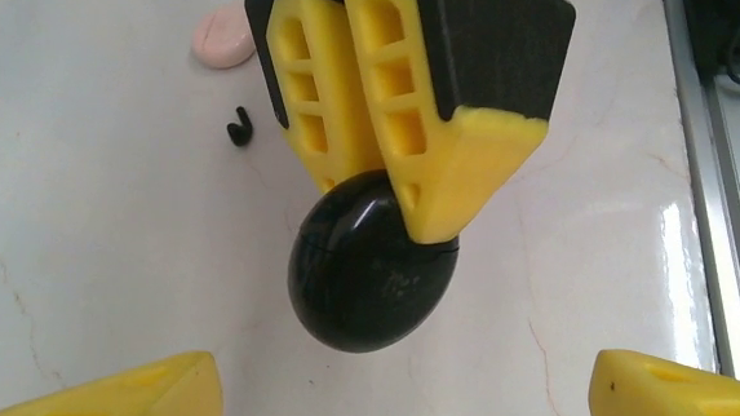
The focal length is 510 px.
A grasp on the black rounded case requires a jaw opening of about 0.041 m.
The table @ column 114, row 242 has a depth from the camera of 0.321 m.
